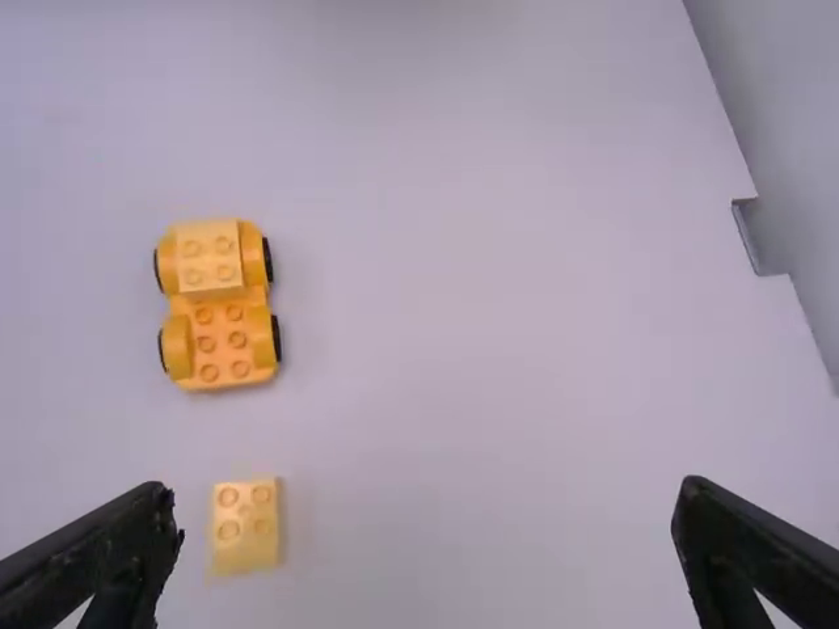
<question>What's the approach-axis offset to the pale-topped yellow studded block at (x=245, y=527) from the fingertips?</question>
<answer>113 mm.</answer>
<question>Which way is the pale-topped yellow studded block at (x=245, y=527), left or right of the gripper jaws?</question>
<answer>Left.</answer>
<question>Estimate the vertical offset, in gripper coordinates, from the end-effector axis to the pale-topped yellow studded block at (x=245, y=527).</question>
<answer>Down: 131 mm.</answer>
